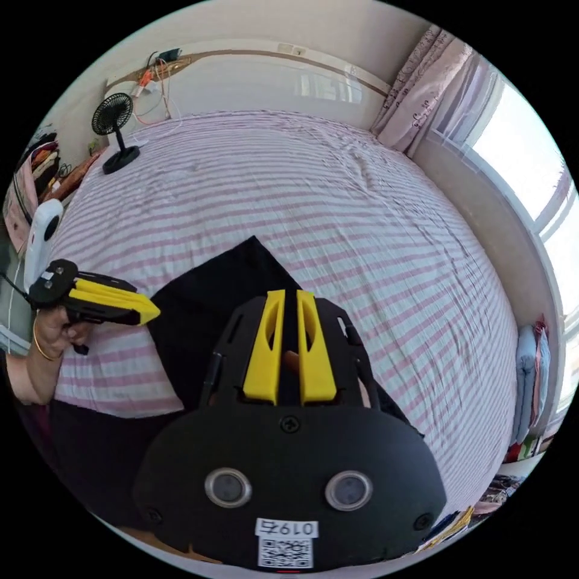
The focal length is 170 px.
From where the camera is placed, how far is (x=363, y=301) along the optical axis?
249 mm

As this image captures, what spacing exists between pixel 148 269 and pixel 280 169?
0.366m

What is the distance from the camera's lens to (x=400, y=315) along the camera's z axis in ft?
0.822

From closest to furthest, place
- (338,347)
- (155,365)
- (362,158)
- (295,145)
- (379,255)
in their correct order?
(338,347), (155,365), (379,255), (295,145), (362,158)

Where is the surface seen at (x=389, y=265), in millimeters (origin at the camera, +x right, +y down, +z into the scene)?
(185, -56, 291)

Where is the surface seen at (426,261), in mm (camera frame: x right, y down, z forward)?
(321, -79, 328)

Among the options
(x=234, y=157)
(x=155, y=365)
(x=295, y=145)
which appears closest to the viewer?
(x=155, y=365)

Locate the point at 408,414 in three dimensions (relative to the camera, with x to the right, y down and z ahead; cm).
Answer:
(17.4, 17.9, 17.8)

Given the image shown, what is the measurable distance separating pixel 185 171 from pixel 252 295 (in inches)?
14.61

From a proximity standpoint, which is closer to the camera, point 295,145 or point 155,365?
point 155,365

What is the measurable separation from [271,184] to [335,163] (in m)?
0.291

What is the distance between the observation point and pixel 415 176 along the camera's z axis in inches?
25.46

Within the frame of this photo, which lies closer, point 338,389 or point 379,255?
point 338,389

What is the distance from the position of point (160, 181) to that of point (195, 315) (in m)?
0.355

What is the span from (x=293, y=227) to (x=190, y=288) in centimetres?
19.1

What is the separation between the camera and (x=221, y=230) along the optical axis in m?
0.248

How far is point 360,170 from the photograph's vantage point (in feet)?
1.544

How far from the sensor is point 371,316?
241 millimetres

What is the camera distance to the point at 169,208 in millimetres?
245

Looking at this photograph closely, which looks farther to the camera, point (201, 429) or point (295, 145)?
point (295, 145)

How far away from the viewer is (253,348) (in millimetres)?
75

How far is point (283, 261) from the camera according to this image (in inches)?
9.80

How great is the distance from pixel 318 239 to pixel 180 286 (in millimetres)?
228
